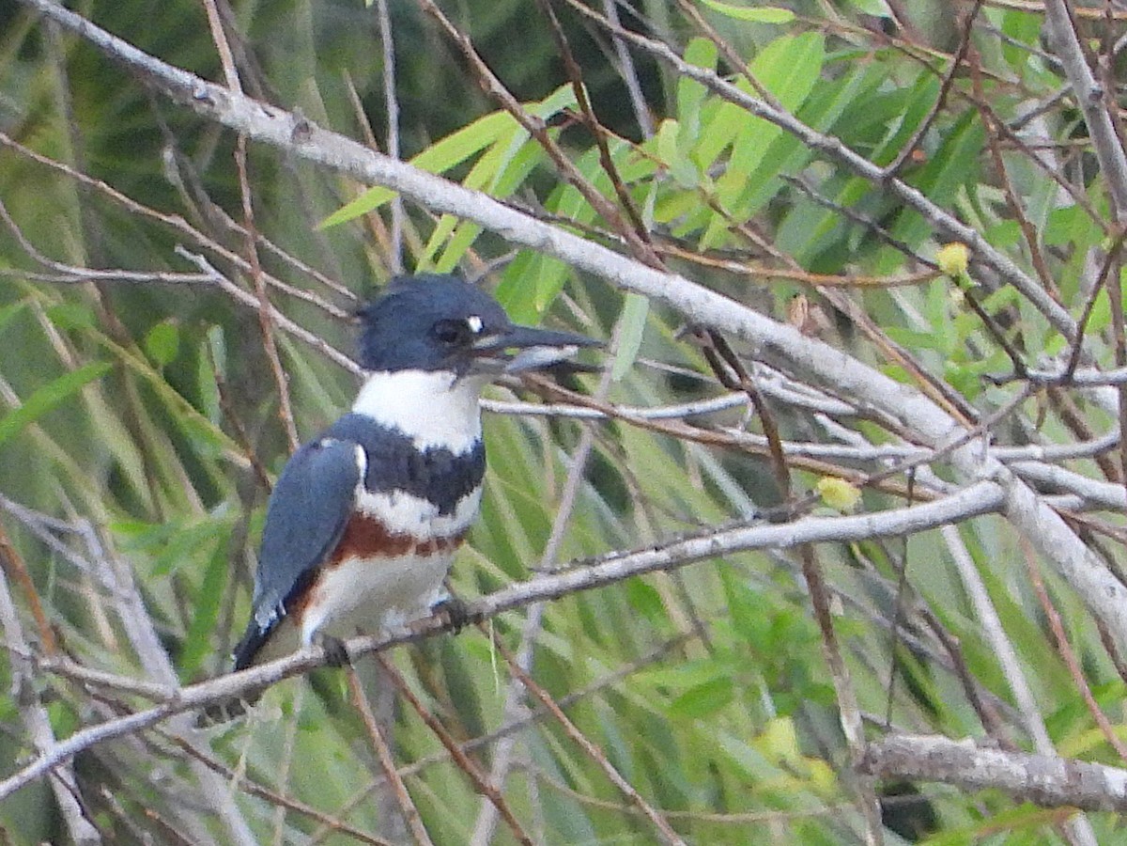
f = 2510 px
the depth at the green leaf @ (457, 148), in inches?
41
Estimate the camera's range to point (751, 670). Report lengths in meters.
1.08
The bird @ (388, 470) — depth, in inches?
46
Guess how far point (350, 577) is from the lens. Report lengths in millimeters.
1158
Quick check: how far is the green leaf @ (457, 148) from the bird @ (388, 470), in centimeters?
19
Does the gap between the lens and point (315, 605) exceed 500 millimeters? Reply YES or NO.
YES.
